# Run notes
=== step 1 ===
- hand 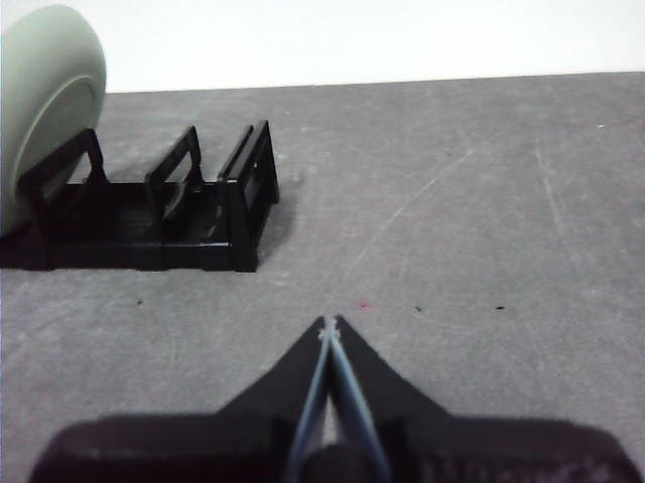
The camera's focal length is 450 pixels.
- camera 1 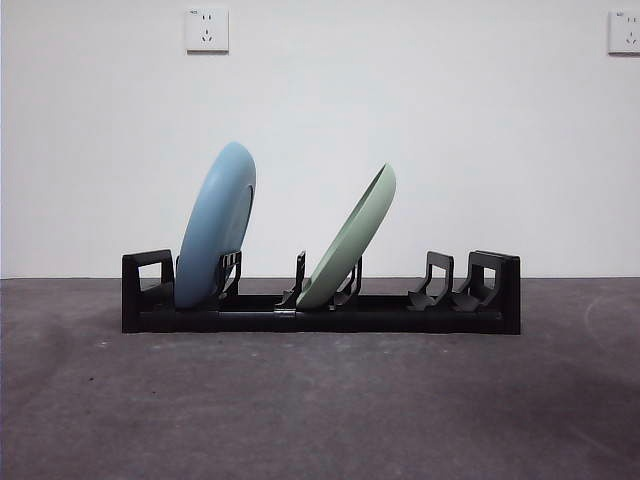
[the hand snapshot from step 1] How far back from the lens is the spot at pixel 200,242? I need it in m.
0.349 metres.

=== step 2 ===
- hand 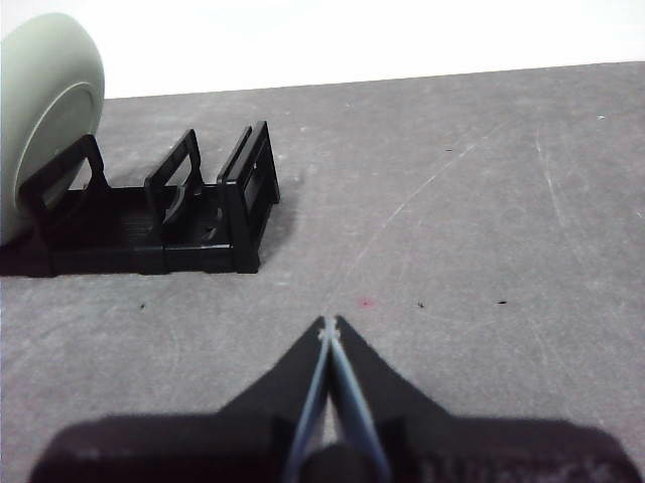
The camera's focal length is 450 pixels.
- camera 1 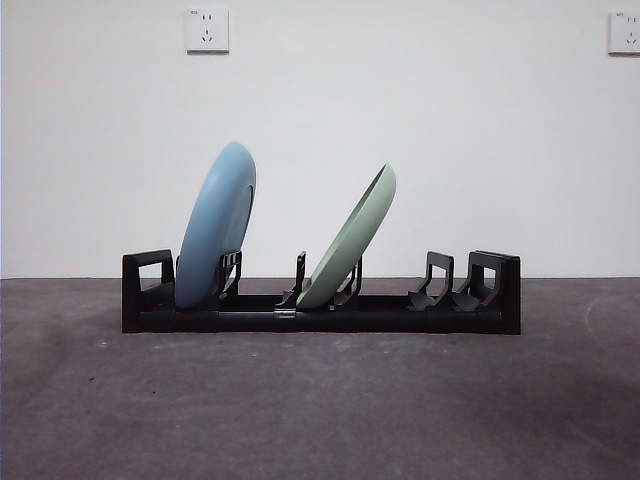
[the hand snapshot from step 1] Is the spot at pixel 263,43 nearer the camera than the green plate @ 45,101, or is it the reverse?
The green plate @ 45,101.

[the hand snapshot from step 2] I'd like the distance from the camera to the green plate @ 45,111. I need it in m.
0.314 metres.

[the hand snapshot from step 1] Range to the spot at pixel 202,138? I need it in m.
0.585 metres.

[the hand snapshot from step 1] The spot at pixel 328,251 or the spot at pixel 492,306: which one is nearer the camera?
The spot at pixel 492,306.

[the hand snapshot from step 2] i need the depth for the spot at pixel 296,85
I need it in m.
0.757 metres.

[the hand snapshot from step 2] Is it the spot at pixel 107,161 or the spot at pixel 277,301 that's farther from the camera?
The spot at pixel 107,161.

